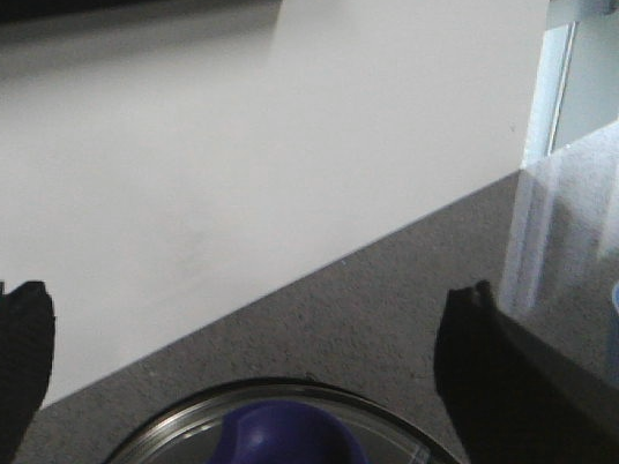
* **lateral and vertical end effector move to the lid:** Left 2.8 cm / down 13.0 cm
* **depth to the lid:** 25.5 cm
